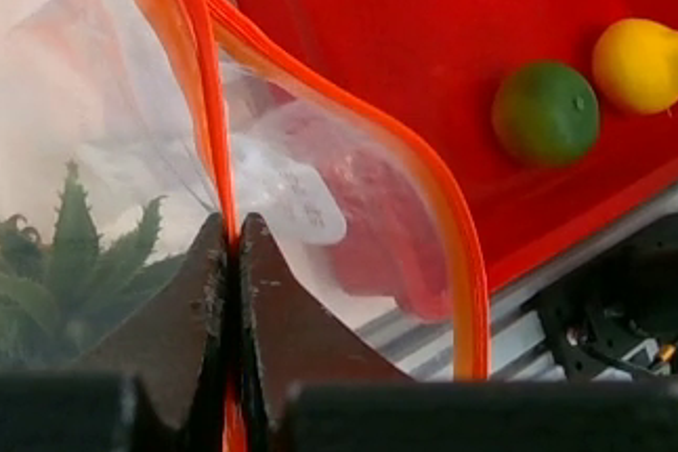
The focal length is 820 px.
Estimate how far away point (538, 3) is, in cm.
64.1
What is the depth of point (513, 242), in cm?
47.4
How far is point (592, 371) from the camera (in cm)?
56.4
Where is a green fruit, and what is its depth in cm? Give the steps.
Location: (544, 110)
Edge pixels: (492, 113), (597, 113)
Apparent size = 597 − 492 = 105 px
Real size ≈ 6.8 cm
Distance = focal length × real size / apparent size = 820 × 6.8 / 105 = 53.1 cm
